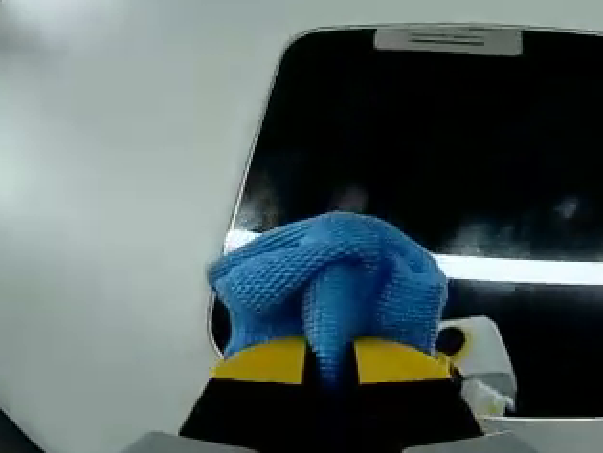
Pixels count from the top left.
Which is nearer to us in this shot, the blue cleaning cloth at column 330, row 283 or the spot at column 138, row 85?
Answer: blue cleaning cloth at column 330, row 283
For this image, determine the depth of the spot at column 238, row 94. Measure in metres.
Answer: 0.200
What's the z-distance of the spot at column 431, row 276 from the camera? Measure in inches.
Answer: 4.4
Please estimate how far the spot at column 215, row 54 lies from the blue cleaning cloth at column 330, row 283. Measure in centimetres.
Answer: 16.9
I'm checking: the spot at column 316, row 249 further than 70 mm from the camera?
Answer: yes
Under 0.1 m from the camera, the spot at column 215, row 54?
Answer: no
